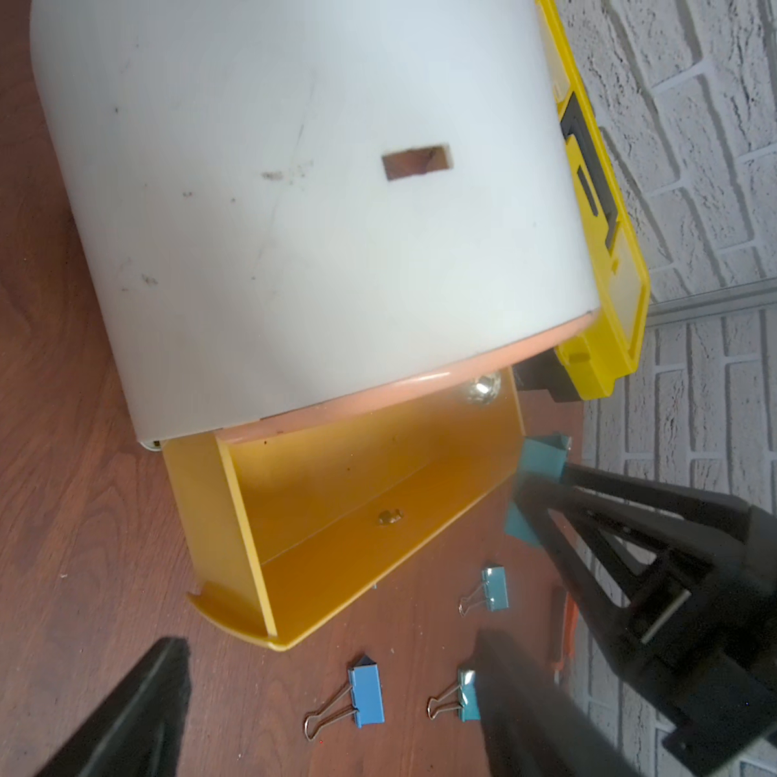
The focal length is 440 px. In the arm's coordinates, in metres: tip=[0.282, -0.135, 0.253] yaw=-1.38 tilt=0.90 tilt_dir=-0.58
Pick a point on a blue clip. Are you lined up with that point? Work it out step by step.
Blue clip: at (365, 708)
Where the gripper would land if it went straight down: (87, 521)
Offset right in the picture ~ 0.238 m
Offset up in the picture ~ -0.177 m
Picture right, in the arm's axes = (cos(yaw), sin(yaw)) = (cos(-1.38), sin(-1.38)) = (0.190, -0.982)
Picture up, in the arm's axes = (-sin(yaw), cos(yaw)) = (0.982, 0.190)
Move = offset right * picture right + offset up * picture up = 0.238 * (0.190, -0.982) + (-0.177) * (0.982, 0.190) = (-0.129, -0.267) m
Target = tip + move = (0.282, -0.135) + (-0.129, -0.267) = (0.153, -0.402) m
Length of the move = sqrt((-0.129)**2 + (-0.267)**2) = 0.297 m
Lined up (within 0.02 m)? 0.297 >= 0.02, so no
